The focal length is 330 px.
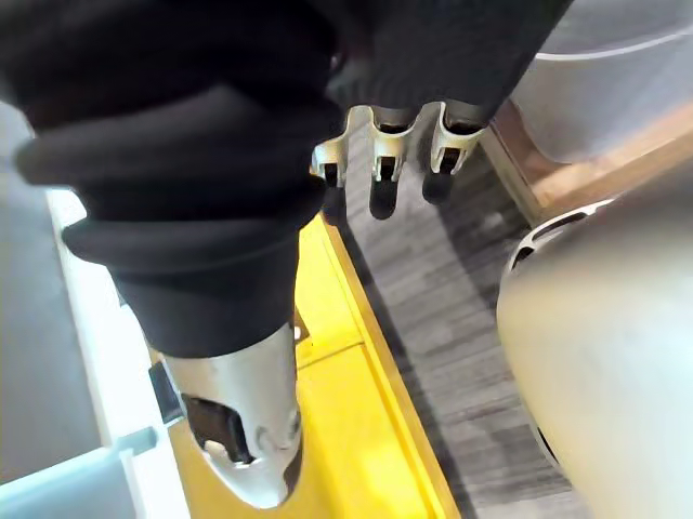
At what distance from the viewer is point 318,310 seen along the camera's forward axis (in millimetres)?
476

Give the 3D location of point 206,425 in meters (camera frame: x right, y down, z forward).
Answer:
(-0.041, 0.048, 0.102)

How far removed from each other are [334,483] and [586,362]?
1.438 ft

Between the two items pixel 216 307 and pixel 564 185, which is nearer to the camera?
pixel 216 307

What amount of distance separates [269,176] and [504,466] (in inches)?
26.40

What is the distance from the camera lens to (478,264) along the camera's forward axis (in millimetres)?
590

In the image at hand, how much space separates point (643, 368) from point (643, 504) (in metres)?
0.043

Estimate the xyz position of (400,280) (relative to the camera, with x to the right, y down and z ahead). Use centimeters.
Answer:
(12.3, 1.7, 65.3)

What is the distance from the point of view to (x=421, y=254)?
636 mm

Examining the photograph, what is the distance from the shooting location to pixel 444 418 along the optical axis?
23.61 inches

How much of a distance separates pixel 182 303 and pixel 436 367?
0.612 meters

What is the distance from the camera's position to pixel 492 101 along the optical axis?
0.099m

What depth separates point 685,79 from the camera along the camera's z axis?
0.256m

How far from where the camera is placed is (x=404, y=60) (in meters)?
0.073

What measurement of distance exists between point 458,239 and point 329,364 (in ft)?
1.100

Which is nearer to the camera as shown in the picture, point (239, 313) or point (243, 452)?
point (239, 313)

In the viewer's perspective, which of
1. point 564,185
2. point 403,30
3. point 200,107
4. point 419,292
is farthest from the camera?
point 419,292

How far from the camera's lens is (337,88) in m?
0.072

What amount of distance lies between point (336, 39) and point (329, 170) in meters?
0.100

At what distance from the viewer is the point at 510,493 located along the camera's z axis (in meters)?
0.545

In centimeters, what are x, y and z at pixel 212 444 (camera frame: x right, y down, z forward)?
(-4.0, 5.5, 10.5)

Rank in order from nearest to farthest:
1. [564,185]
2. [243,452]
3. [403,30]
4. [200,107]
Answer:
[200,107]
[403,30]
[243,452]
[564,185]

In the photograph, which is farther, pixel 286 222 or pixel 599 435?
pixel 599 435
